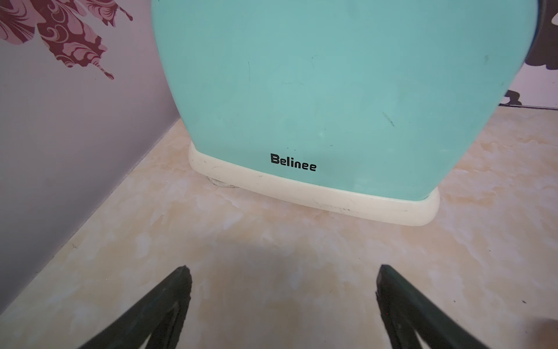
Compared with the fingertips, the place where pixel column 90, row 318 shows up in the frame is lower.
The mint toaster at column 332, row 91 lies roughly 4.0 in from the fingertips.
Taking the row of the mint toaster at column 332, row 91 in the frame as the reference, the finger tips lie below it.
